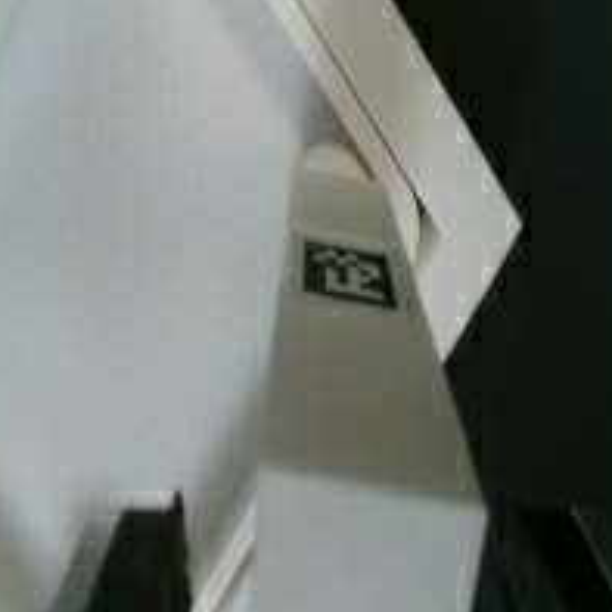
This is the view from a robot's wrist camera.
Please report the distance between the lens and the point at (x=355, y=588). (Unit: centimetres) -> 7.2
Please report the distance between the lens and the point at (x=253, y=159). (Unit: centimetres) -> 19.8
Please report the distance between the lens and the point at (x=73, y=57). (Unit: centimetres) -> 19.2
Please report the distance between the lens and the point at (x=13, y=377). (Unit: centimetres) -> 21.6
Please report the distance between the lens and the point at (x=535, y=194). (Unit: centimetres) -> 19.7
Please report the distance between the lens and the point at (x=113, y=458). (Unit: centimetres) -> 22.1
